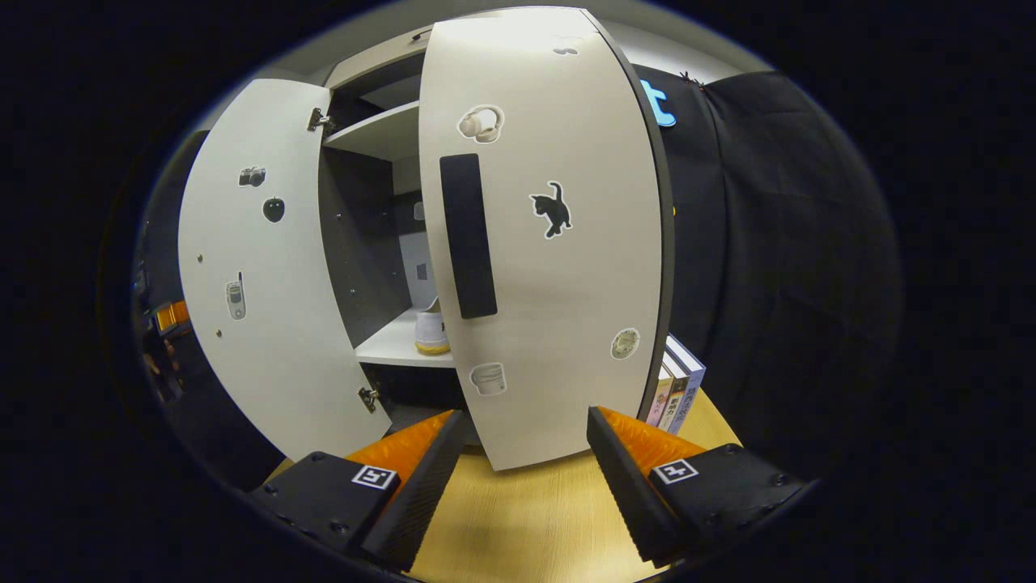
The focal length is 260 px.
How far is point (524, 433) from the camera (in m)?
0.329
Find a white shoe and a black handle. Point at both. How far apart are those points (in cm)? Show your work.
White shoe: pixel (430, 330), depth ≈ 37.3 cm
Black handle: pixel (458, 167), depth ≈ 20.6 cm
Offset across the image ≈ 21.0 cm
Depth offset = 37.3 - 20.6 = 16.7 cm
Total distance = √(offset across the image² + depth offset²) = √(21.0² + 16.7²) = 26.8 cm
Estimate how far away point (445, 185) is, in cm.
20.9
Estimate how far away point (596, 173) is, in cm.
23.5
